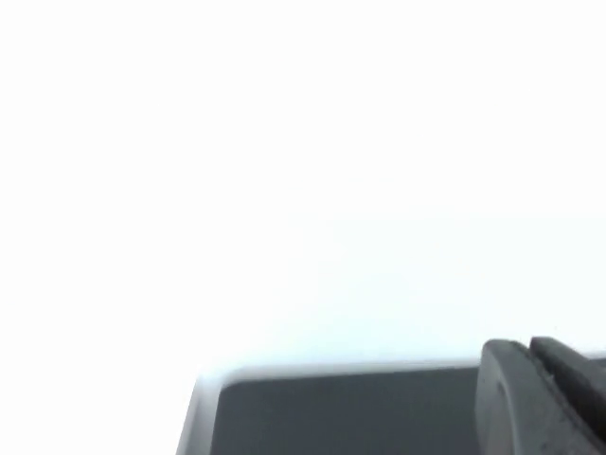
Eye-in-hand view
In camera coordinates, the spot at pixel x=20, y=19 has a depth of 19 inches.
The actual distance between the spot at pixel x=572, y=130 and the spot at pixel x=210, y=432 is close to 19 inches.
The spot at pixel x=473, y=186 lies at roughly 22 inches from the camera.
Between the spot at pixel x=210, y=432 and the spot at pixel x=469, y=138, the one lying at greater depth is the spot at pixel x=210, y=432.
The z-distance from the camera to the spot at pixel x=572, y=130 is 21 inches.
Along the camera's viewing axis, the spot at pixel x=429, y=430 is 24 inches out.
